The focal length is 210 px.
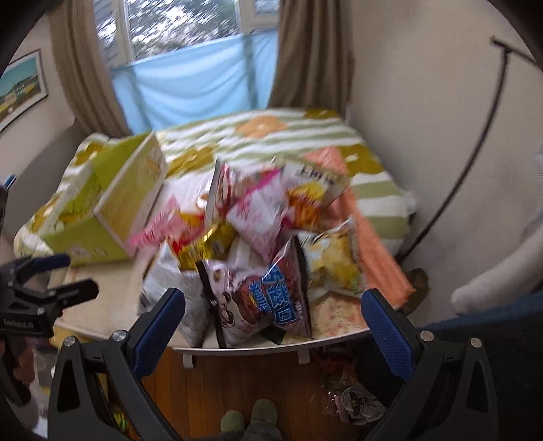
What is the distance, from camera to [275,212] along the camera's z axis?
29.1cm

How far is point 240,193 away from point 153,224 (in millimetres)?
156

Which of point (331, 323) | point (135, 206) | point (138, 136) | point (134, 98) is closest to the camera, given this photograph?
point (331, 323)

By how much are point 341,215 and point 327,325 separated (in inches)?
6.55

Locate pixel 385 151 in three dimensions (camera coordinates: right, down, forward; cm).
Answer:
(59.3, -41.5, 91.3)

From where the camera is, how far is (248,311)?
21.8cm

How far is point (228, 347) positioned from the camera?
0.765 ft

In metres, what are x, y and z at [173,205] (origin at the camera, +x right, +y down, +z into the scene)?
(-0.167, -0.044, 0.326)

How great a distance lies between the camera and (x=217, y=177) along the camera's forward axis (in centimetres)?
32.8

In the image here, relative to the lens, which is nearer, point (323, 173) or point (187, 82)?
point (323, 173)

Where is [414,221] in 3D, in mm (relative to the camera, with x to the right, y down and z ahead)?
(625, -43, 758)

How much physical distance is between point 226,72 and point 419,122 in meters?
1.36

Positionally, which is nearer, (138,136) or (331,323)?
(331,323)

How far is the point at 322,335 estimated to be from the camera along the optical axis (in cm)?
23.6

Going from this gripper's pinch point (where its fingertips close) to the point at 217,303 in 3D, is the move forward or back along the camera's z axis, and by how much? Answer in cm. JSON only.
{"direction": "forward", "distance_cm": 10.0}

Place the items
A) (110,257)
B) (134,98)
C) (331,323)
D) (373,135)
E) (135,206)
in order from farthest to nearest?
(134,98)
(373,135)
(135,206)
(110,257)
(331,323)

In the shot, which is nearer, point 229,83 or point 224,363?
point 224,363

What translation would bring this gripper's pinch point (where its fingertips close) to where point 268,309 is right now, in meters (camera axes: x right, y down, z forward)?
(-0.005, 0.051, 0.091)

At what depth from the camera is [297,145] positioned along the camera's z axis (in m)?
0.86

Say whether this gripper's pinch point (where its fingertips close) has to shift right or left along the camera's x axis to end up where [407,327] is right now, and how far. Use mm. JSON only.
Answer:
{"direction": "right", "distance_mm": 60}

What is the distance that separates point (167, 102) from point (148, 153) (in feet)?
4.48

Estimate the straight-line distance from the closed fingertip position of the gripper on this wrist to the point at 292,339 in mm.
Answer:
149

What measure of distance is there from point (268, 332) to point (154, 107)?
1844 millimetres

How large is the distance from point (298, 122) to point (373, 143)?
44.2cm

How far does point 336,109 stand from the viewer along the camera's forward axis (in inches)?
50.14

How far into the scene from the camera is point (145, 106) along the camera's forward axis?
127.2cm

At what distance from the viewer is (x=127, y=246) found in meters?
0.31
